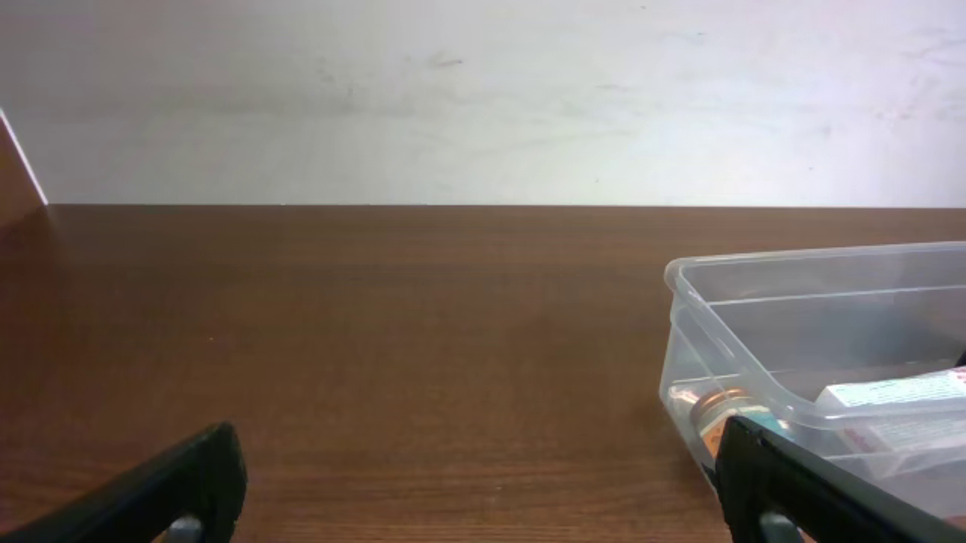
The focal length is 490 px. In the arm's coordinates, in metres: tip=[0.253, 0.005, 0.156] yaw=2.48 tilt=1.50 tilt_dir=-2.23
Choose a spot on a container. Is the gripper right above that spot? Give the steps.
Container: at (796, 322)
Spot straight below the gripper: below the picture
Gap right in the picture ≈ 0.215 m
Gap up in the picture ≈ 0.206 m
Picture right, in the arm's axes = (cos(yaw), sin(yaw)) = (cos(2.48), sin(2.48)) = (-0.789, 0.614)
Picture up, in the arm's axes = (-sin(yaw), cos(yaw)) = (-0.614, -0.789)
Move = gap right · picture right + gap up · picture up = 0.215 · (-0.789, 0.614) + 0.206 · (-0.614, -0.789) = (-0.296, -0.031) m
Goal = tip + move = (0.253, 0.005) + (-0.296, -0.031) = (-0.043, -0.026) m
Length of the move = √((-0.296)² + (-0.031)²) = 0.298 m
Lined up (within 0.02 m)? 0.298 ≥ 0.02, so no
